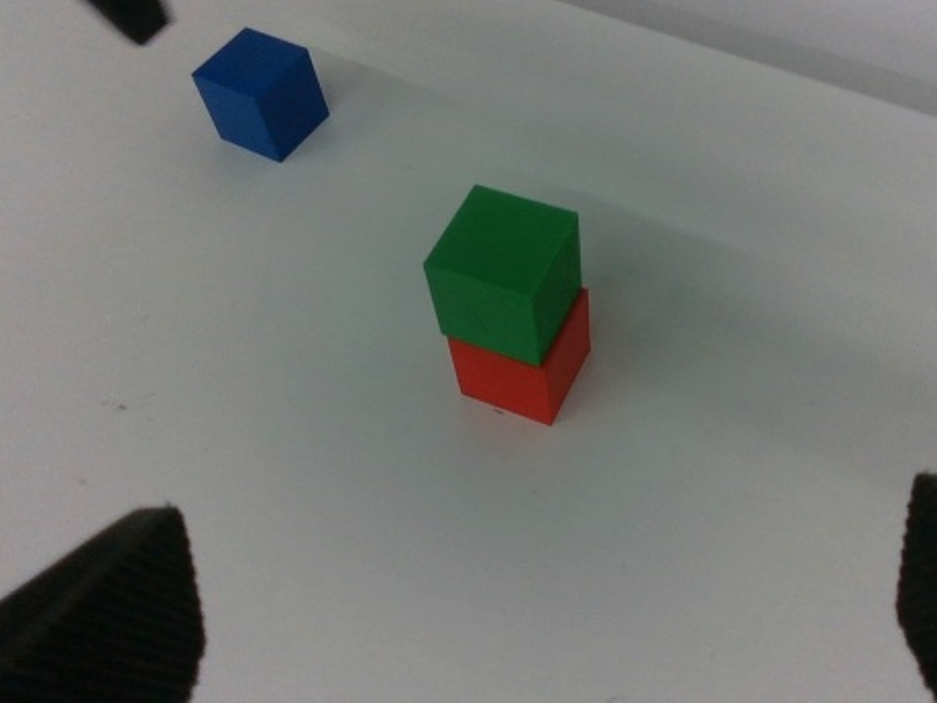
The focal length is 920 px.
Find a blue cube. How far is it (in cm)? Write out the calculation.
Position in the image: (263, 92)
Edges: (220, 134), (305, 49)
Apparent size = √((305 − 220)² + (134 − 49)²) = 120 px
Real size ≈ 7.5 cm
Depth = focal length × real size ÷ apparent size = 920 × 7.5 ÷ 120 = 57.5 cm
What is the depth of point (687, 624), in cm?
38.8
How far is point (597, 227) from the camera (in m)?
0.511
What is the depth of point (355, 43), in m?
0.609
